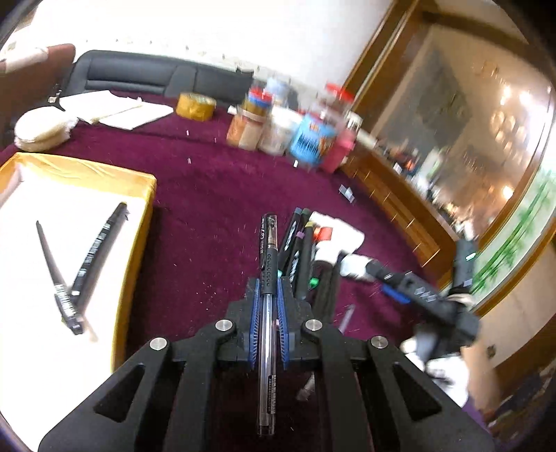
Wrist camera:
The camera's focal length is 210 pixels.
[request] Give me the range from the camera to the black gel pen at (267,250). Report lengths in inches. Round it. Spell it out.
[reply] Six inches
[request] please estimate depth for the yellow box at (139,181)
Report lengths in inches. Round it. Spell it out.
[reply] Eight inches
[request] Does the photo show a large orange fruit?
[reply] No
